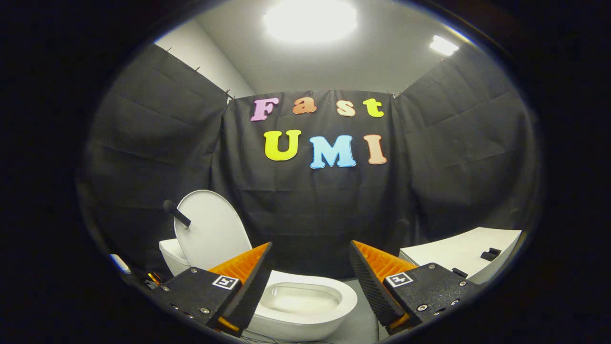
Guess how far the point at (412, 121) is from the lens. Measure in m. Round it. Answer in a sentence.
Along the camera's viewing axis, the point at (412, 121) is 1.07m out.

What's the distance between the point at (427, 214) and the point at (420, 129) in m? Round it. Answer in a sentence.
The point at (420, 129) lies at a distance from the point at (427, 214) of about 0.77m.

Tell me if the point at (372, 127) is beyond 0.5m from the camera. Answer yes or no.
yes

